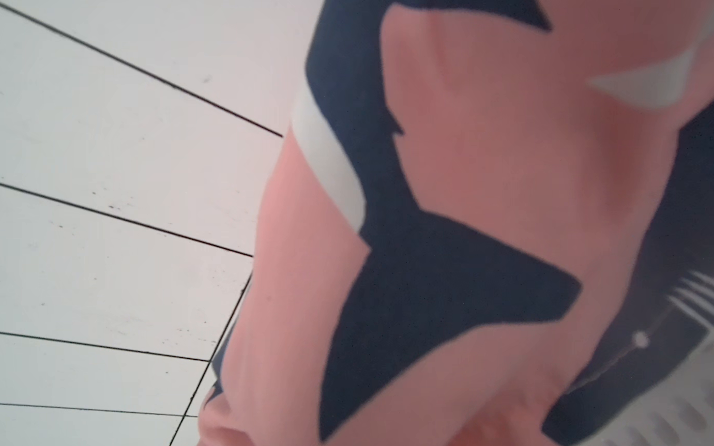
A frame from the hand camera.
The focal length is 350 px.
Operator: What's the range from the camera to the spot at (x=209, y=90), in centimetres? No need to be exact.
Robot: The spot at (x=209, y=90) sits 13 cm from the camera.
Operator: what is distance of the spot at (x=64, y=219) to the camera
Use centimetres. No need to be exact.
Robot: The spot at (x=64, y=219) sits 14 cm from the camera.
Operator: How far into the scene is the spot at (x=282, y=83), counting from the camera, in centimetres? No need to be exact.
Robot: Along the camera's viewing axis, the spot at (x=282, y=83) is 14 cm out.
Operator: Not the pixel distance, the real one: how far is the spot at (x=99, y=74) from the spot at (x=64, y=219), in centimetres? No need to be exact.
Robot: The spot at (x=64, y=219) lies at a distance from the spot at (x=99, y=74) of about 6 cm.
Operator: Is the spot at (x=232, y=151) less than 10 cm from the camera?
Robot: no
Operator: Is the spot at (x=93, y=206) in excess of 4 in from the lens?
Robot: yes
